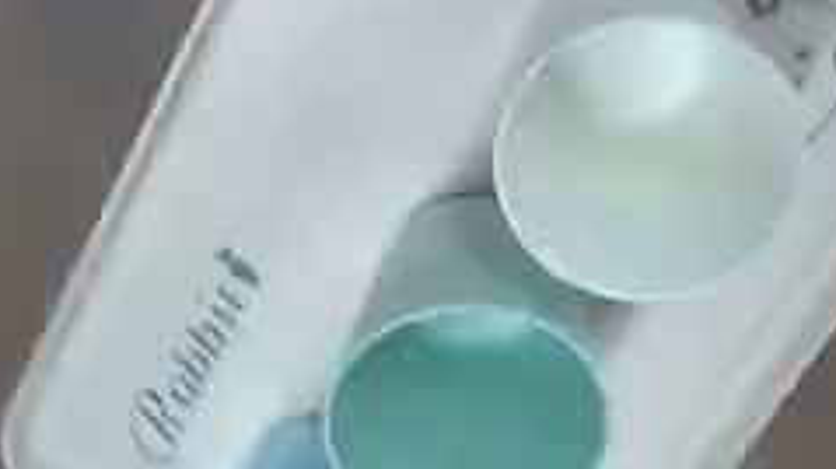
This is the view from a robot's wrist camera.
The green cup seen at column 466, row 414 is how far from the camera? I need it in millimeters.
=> 401 mm
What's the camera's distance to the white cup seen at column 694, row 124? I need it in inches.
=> 14.6 in
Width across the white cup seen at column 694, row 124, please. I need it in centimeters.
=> 8.0 cm
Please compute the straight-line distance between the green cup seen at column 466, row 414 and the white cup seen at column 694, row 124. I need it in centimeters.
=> 11.2 cm
